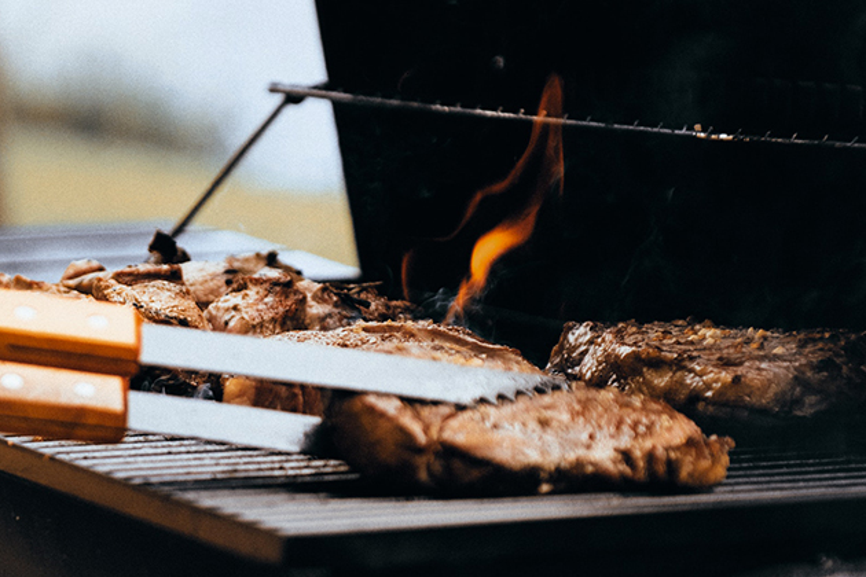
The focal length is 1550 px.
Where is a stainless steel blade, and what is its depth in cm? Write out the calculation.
Location: (333, 366)
Endpoints: (143, 345), (560, 386)
Apparent size = √((560 − 143)² + (386 − 345)²) = 419 px
Real size ≈ 16.0 cm
Distance from the camera = focal length × real size / apparent size = 1550 × 16.0 / 419 = 59.2 cm
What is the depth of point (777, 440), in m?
0.695
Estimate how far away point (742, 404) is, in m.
0.690
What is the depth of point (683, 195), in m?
0.849
